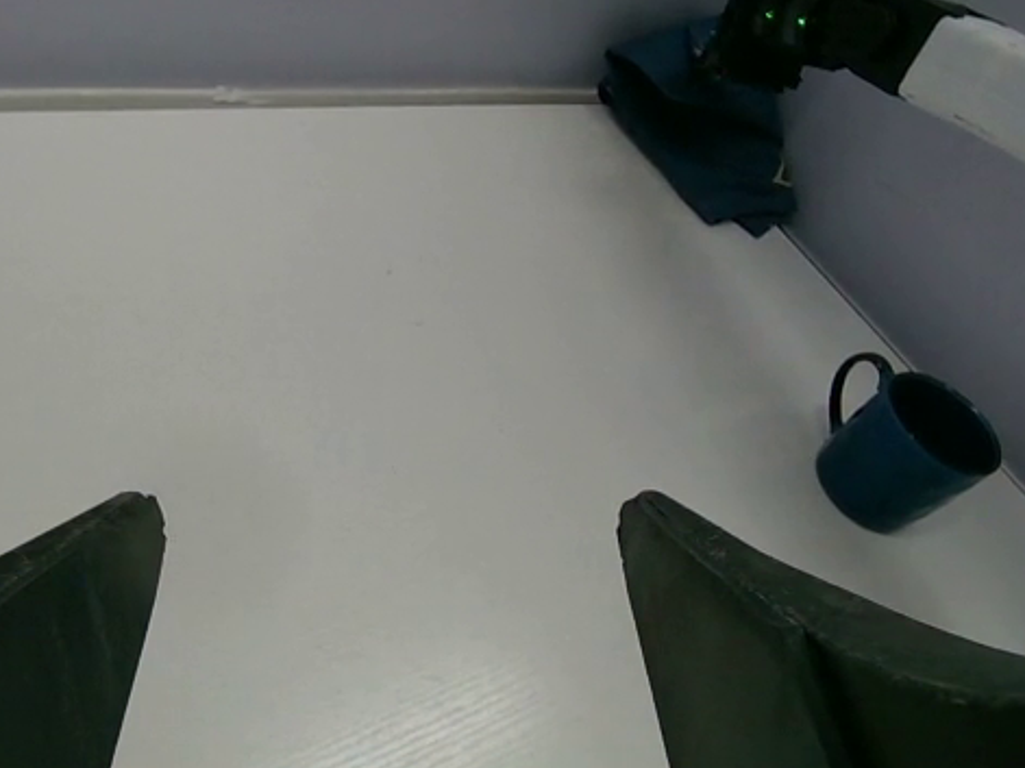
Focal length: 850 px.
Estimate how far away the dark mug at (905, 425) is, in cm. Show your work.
True size ≈ 11.1 cm
Edge pixels: (821, 480), (956, 393)
Size in the image = √((956 − 821)² + (480 − 393)²) = 161 px
Depth = focal length × true size ÷ size in the image = 850 × 11.1 ÷ 161 = 58.6 cm
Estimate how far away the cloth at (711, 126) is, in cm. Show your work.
True size ≈ 23.3 cm
Edge pixels: (639, 39), (787, 219)
Size in the image = √((787 − 639)² + (219 − 39)²) = 233 px
Depth = focal length × true size ÷ size in the image = 850 × 23.3 ÷ 233 = 85.0 cm
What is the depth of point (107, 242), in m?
0.545
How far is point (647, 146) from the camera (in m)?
0.842
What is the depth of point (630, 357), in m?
0.645
